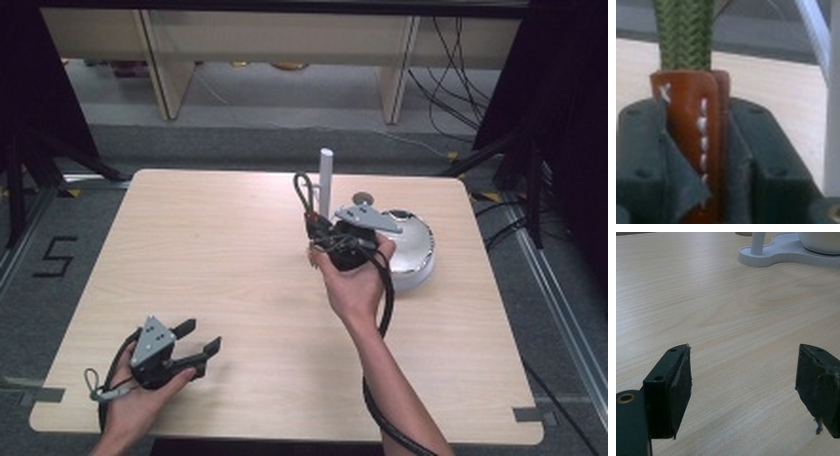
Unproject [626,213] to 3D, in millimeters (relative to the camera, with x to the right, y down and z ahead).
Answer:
(-15, 15, 71)

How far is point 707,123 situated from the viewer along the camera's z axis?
95mm

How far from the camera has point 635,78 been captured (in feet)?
1.507

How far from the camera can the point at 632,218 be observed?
0.248ft

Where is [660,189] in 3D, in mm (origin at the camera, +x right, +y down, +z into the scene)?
(-11, 12, 75)

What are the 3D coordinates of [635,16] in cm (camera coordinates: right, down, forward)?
(-37.3, -37.9, 192.9)

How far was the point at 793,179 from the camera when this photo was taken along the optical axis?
3.11 inches

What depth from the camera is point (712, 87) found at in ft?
0.314

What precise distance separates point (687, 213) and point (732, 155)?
1.4 cm

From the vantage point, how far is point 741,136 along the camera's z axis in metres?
0.091

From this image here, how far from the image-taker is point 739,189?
0.089 meters

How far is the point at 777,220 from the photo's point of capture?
0.262 ft

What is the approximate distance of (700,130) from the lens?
9.5 centimetres
